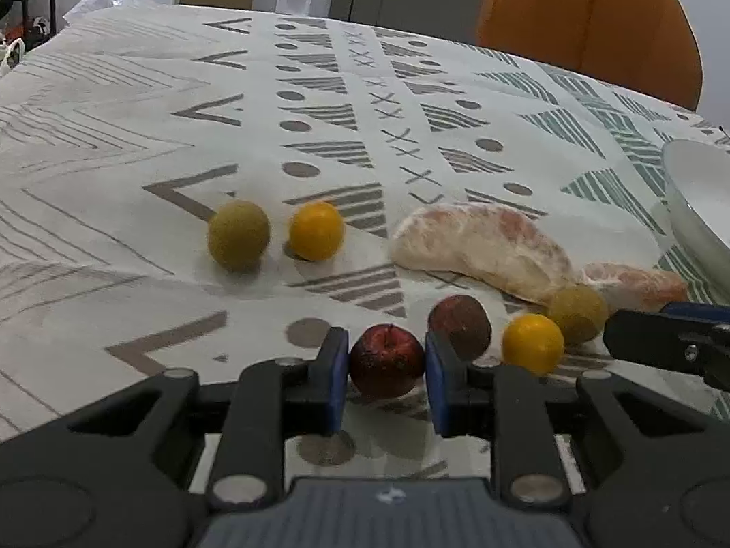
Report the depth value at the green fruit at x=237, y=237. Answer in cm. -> 18.8cm from the camera.
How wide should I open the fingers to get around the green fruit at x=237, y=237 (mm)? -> About 25mm across.
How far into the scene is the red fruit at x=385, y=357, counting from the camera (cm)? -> I'd say 13.9cm.
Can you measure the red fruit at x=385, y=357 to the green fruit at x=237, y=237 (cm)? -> About 8.1cm, straight-line.
